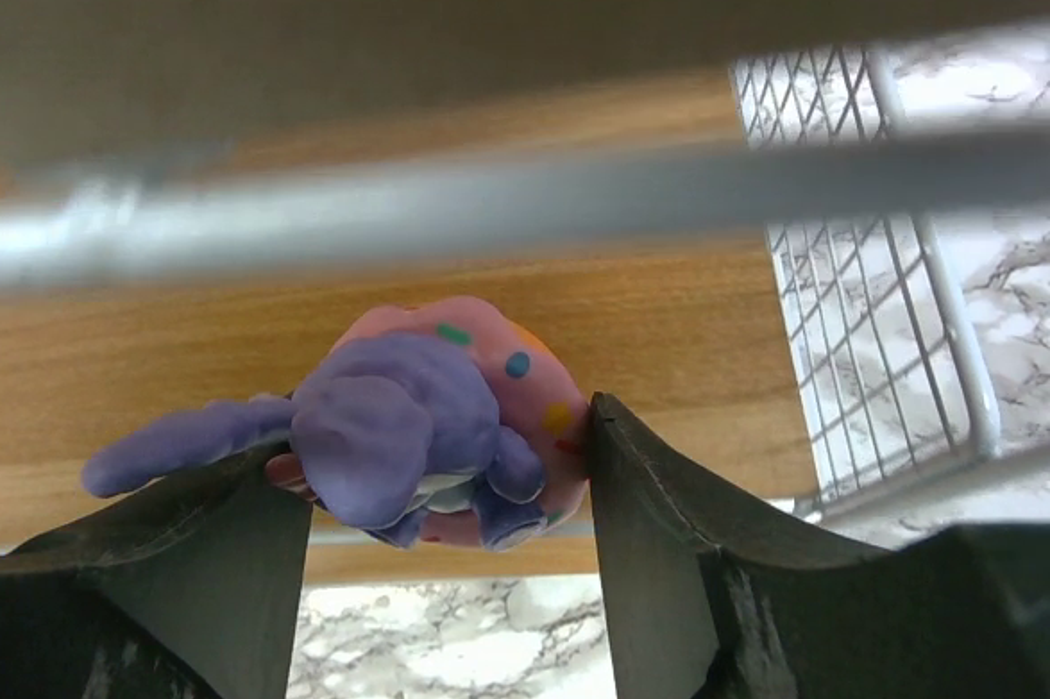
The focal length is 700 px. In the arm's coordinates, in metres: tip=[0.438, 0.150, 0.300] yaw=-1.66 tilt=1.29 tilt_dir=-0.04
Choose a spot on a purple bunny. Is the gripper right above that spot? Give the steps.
Purple bunny: pixel (396, 433)
Where the gripper would land: (453, 413)
Error right in the image: about -0.001 m
Error up in the image: about -0.015 m
Image right, in the arm's axes = (cos(yaw), sin(yaw)) = (cos(-1.66), sin(-1.66)) = (-0.089, -0.996)
Image up, in the arm's axes = (-sin(yaw), cos(yaw)) = (0.996, -0.089)
Move = error right * image right + error up * image up = -0.001 * (-0.089, -0.996) + (-0.015) * (0.996, -0.089) = (-0.015, 0.002) m
Goal = tip + move = (0.438, 0.150) + (-0.015, 0.002) = (0.423, 0.152) m
Distance to move = sqrt((-0.015)^2 + 0.002^2) = 0.015 m
Lined up (within 0.02 m)? 0.015 < 0.02, so yes
